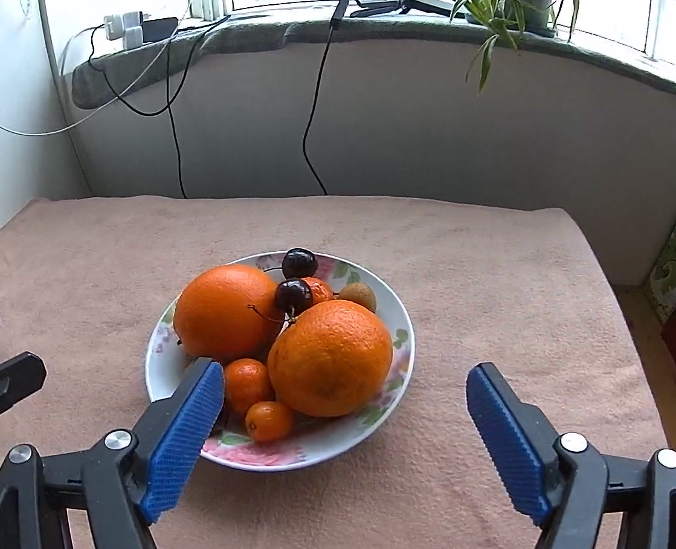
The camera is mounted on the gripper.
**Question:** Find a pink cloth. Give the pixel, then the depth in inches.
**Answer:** 430,520, 6.7 inches

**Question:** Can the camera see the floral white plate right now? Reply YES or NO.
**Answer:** YES

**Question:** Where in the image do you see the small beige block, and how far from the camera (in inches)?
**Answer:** No small beige block in view, so I can't say.

